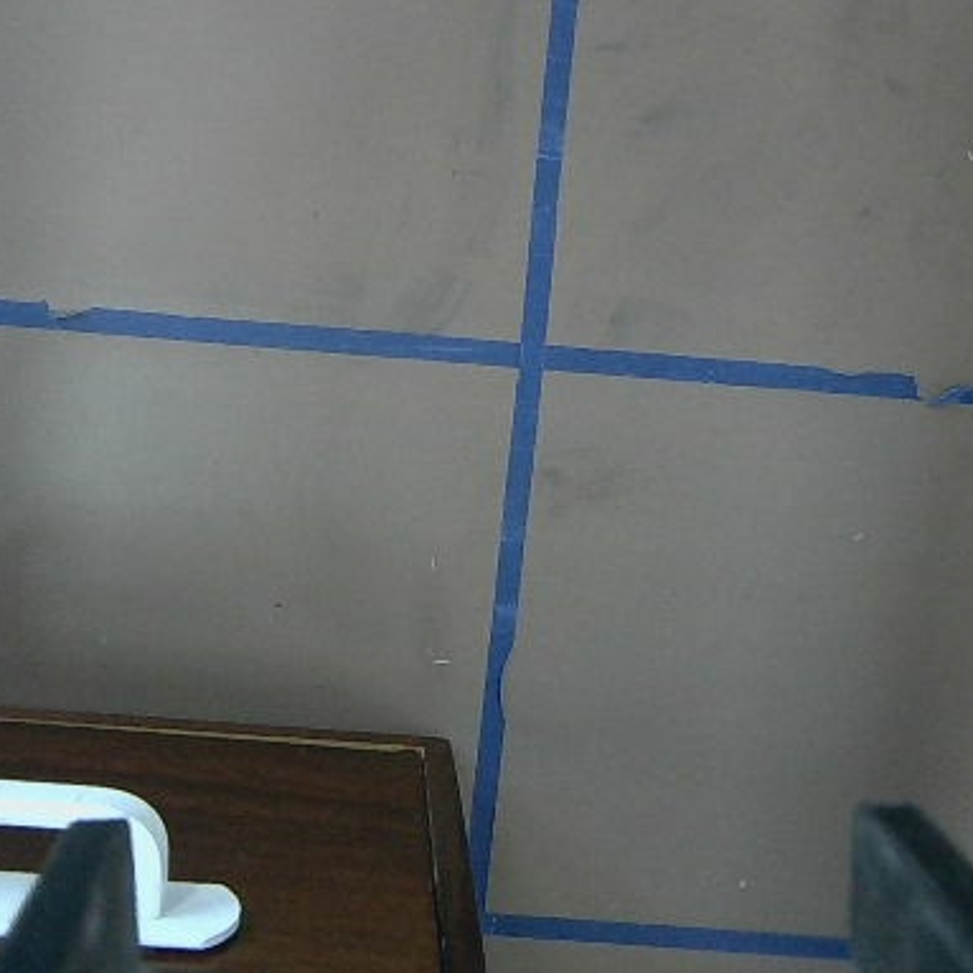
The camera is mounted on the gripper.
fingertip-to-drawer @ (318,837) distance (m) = 0.251
